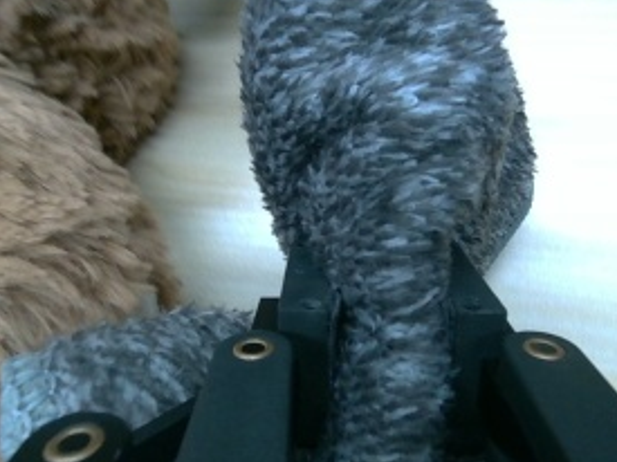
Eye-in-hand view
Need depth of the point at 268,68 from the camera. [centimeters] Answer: around 8.2 cm
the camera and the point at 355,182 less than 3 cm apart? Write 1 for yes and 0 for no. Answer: 0
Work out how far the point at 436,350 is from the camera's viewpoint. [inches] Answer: around 2.9 in
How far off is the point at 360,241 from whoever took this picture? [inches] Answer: around 3.0 in
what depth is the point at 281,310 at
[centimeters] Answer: around 7.6 cm
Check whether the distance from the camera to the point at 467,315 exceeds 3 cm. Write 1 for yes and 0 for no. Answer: 1
